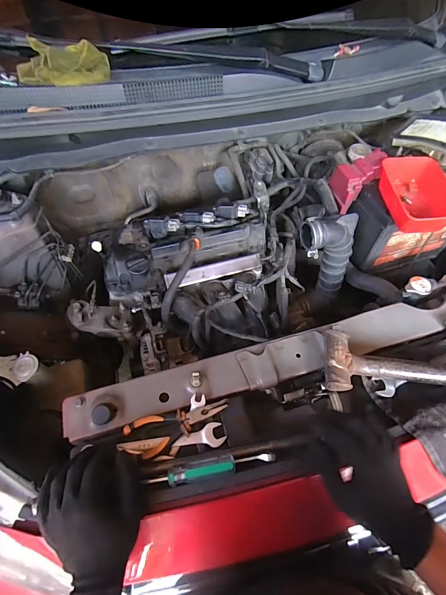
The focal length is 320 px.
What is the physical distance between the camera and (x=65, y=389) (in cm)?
62.7

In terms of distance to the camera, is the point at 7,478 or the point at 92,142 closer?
the point at 7,478

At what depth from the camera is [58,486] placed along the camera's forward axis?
390 mm

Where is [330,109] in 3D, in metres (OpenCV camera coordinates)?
(0.240, -0.421, 0.725)

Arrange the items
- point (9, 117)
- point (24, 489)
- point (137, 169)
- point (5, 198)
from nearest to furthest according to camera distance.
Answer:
point (24, 489)
point (9, 117)
point (5, 198)
point (137, 169)

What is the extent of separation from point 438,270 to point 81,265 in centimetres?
103.9

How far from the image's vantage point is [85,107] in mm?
606

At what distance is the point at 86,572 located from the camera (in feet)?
1.16

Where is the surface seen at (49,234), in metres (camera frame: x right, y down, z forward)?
(-0.416, -0.152, 0.773)

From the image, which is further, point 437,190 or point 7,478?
point 437,190

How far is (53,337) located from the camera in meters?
0.75

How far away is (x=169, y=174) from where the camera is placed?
0.91 meters

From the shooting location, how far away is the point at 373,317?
1.920 feet

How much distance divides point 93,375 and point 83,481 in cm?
36.5

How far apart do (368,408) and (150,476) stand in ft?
1.12

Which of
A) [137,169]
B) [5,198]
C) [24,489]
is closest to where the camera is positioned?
[24,489]

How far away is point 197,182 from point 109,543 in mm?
856

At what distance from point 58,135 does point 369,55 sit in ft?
2.32

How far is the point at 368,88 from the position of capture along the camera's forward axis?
73.6 cm

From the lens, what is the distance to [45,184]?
849 mm

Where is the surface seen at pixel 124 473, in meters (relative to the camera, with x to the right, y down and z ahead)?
(-0.123, 0.219, 0.402)

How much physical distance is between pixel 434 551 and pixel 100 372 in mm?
646

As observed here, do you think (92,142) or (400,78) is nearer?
(92,142)
